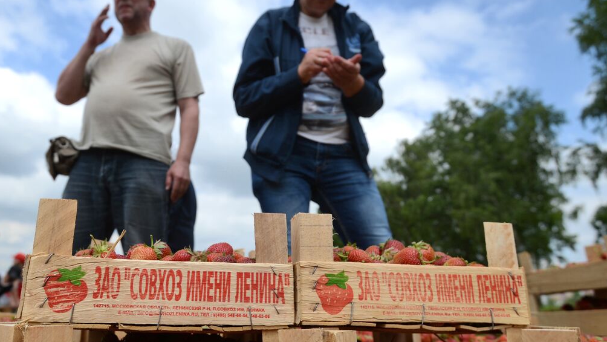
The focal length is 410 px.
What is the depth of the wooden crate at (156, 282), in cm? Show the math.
Edge pixels: (28, 259), (293, 272)
Real size ≈ 30.4 cm
Size in the image = √((293 − 28)² + (272 − 259)²) = 265 px
Depth = focal length × real size ÷ size in the image = 410 × 30.4 ÷ 265 = 47.0 cm
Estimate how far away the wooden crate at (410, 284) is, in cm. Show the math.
Edge pixels: (294, 269), (523, 272)
Real size ≈ 28.5 cm
Size in the image = √((523 − 294)² + (272 − 269)²) = 229 px
Depth = focal length × real size ÷ size in the image = 410 × 28.5 ÷ 229 = 51.0 cm
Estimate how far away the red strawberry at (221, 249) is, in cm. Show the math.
Edge pixels: (206, 249), (233, 250)
Real size ≈ 4.0 cm
Size in the image = √((233 − 206)² + (250 − 249)²) = 27 px
Depth = focal length × real size ÷ size in the image = 410 × 4.0 ÷ 27 = 60.7 cm
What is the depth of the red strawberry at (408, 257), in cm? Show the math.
Edge pixels: (391, 261), (421, 263)
Real size ≈ 4.2 cm
Size in the image = √((421 − 391)² + (263 − 261)²) = 30 px
Depth = focal length × real size ÷ size in the image = 410 × 4.2 ÷ 30 = 57.4 cm
